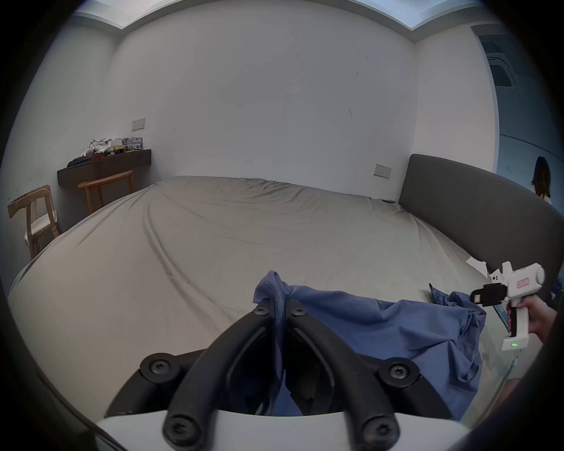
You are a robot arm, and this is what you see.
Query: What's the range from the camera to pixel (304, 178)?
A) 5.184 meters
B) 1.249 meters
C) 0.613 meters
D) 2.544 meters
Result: B) 1.249 meters
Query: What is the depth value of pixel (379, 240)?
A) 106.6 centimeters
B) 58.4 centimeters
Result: B) 58.4 centimeters
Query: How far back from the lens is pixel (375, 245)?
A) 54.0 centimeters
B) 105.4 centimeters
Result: A) 54.0 centimeters
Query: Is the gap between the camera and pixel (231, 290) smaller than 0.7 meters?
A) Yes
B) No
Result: A) Yes
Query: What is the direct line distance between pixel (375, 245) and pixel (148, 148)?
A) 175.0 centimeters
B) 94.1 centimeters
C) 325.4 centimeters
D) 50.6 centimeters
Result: A) 175.0 centimeters
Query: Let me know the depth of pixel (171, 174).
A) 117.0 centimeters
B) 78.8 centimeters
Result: A) 117.0 centimeters
